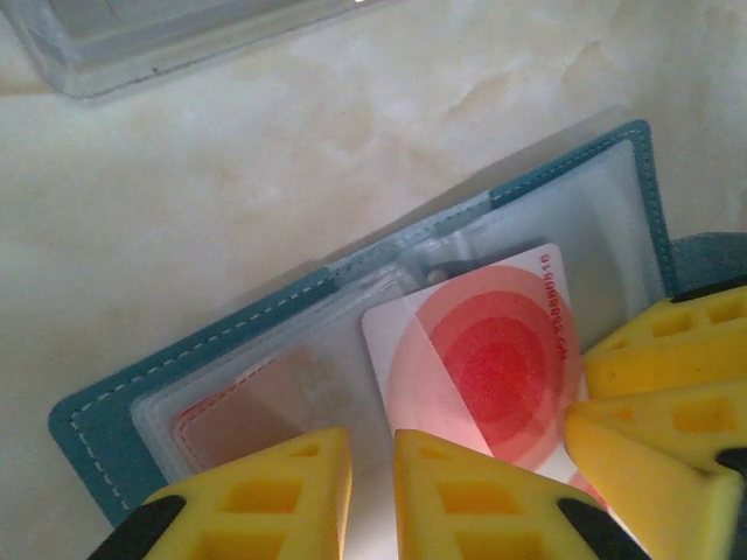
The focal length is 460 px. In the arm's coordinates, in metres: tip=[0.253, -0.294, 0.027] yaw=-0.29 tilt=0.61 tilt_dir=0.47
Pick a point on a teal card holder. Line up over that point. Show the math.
Teal card holder: at (105, 426)
Spot straight below the gripper: (356, 440)
Offset right in the picture ≈ -0.048 m
Offset up in the picture ≈ 0.008 m
Picture right, in the arm's axes = (cos(yaw), sin(yaw)) = (cos(-0.29), sin(-0.29)) = (0.958, -0.286)
Picture up, in the arm's axes = (-sin(yaw), cos(yaw)) = (0.286, 0.958)
Move = offset right × picture right + offset up × picture up = -0.048 × (0.958, -0.286) + 0.008 × (0.286, 0.958) = (-0.044, 0.021) m
New position = tip + move = (0.253, -0.294) + (-0.044, 0.021) = (0.209, -0.273) m
Length of the move = √((-0.044)² + 0.021²) = 0.049 m
Already lined up (within 0.02 m)? 0.049 ≥ 0.02, so no
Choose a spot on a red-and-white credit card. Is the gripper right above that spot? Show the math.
Red-and-white credit card: at (496, 356)
Spot straight below the gripper: (356, 440)
Offset right in the picture ≈ 0.032 m
Offset up in the picture ≈ 0.017 m
Picture right, in the arm's axes = (cos(yaw), sin(yaw)) = (cos(-0.29), sin(-0.29)) = (0.958, -0.286)
Picture up, in the arm's axes = (-sin(yaw), cos(yaw)) = (0.286, 0.958)
Move = offset right × picture right + offset up × picture up = 0.032 × (0.958, -0.286) + 0.017 × (0.286, 0.958) = (0.036, 0.007) m
New position = tip + move = (0.253, -0.294) + (0.036, 0.007) = (0.289, -0.287) m
Length of the move = √(0.036² + 0.007²) = 0.037 m
Lined up (within 0.02 m)? 0.037 ≥ 0.02, so no
